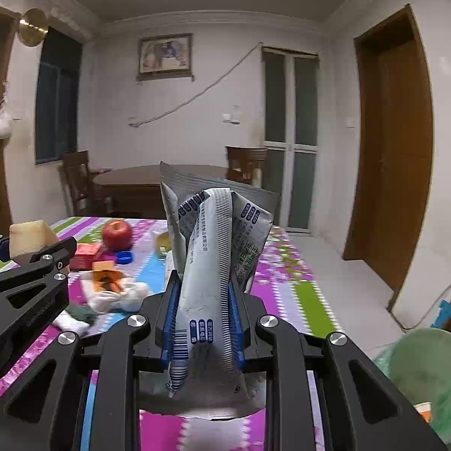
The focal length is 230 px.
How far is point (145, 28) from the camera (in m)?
1.92
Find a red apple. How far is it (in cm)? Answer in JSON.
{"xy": [116, 233], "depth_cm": 50.8}
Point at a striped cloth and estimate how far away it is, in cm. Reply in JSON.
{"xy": [288, 290], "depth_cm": 38.9}
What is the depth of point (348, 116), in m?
1.84
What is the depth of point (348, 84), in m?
1.71
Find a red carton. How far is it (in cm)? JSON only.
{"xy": [86, 252], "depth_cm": 43.2}
